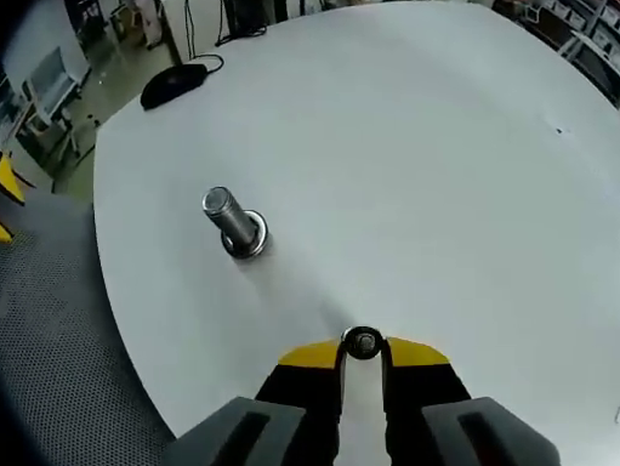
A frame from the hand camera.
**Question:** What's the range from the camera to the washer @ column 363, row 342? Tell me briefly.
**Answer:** Depth: 0.119 metres.

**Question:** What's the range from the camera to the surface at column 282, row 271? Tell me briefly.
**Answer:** Depth: 0.186 metres.

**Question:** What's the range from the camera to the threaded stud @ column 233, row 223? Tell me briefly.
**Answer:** Depth: 0.152 metres.

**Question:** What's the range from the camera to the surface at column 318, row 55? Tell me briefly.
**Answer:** Depth: 0.299 metres.

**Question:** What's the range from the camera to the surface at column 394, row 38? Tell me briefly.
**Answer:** Depth: 0.318 metres.

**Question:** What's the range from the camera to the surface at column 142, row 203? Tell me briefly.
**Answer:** Depth: 0.226 metres.

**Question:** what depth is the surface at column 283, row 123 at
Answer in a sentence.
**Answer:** I'd estimate 0.245 metres.

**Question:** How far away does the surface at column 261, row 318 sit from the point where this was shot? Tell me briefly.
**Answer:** 0.175 metres from the camera.

